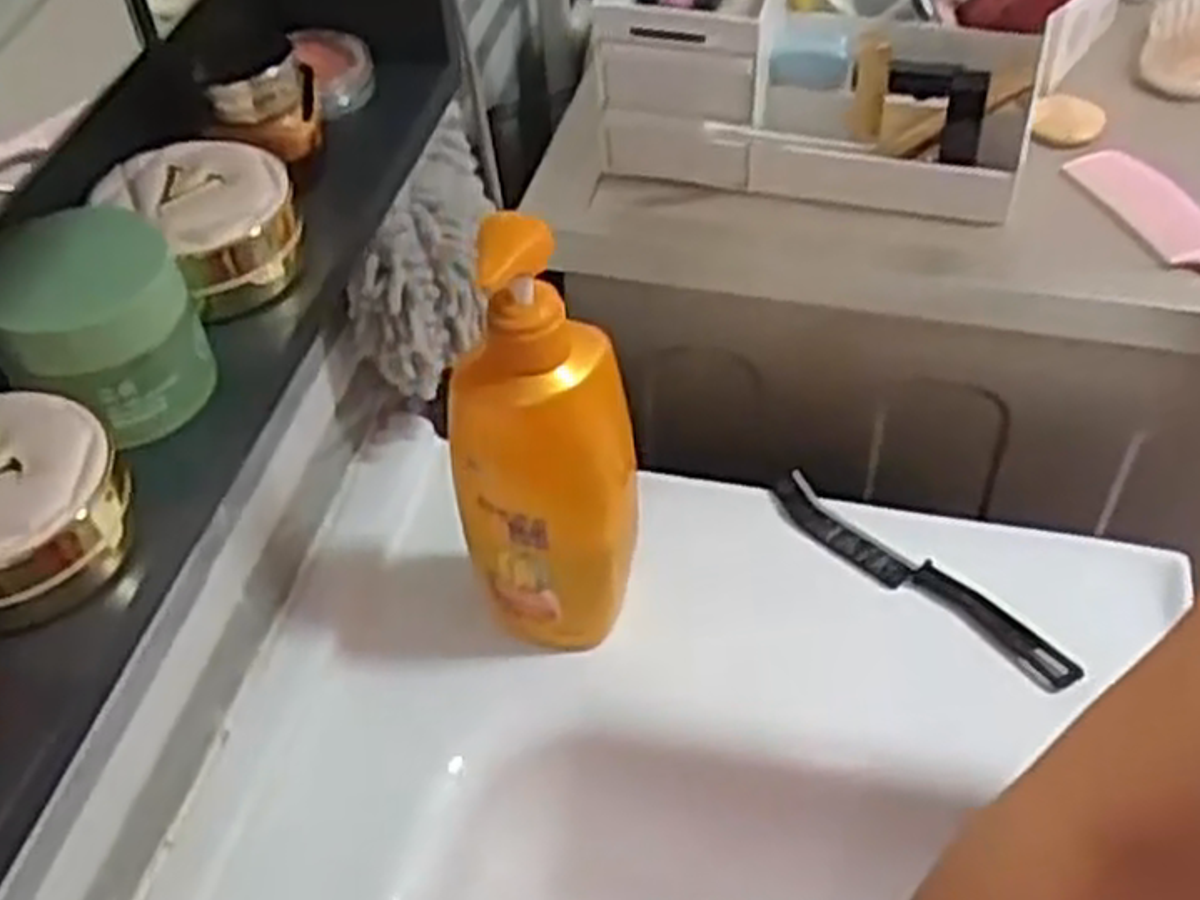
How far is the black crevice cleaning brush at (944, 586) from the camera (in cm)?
71.3
